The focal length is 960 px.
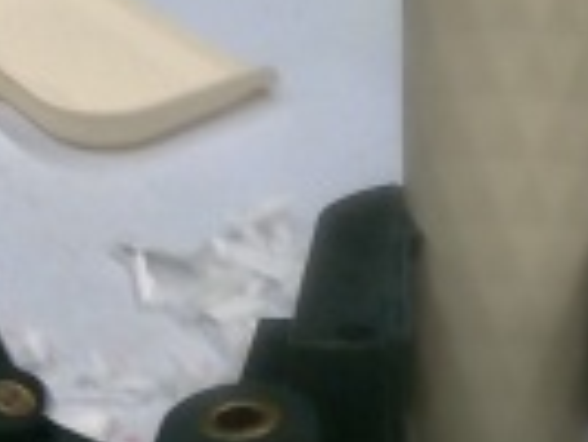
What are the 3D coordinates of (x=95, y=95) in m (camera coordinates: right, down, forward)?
(-0.084, -0.054, 0.432)

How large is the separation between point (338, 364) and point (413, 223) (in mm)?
24

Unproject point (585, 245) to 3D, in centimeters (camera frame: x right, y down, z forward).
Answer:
(2.8, 0.2, 9.0)

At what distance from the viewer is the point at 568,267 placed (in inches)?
3.54

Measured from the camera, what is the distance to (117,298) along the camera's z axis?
0.339 metres

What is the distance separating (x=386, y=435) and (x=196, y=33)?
0.428m

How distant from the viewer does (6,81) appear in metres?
0.411

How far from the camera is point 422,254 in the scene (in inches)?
3.70

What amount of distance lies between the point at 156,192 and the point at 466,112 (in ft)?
0.999

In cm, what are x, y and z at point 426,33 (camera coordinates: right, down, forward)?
(1.3, -1.8, 9.0)

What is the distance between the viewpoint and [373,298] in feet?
0.270

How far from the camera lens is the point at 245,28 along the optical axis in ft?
1.621

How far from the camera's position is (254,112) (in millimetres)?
435

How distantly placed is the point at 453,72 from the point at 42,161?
1.076 ft

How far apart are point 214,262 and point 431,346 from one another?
26.4 cm

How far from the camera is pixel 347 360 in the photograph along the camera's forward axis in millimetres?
76

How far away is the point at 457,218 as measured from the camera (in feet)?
0.297

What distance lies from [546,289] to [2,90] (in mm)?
361
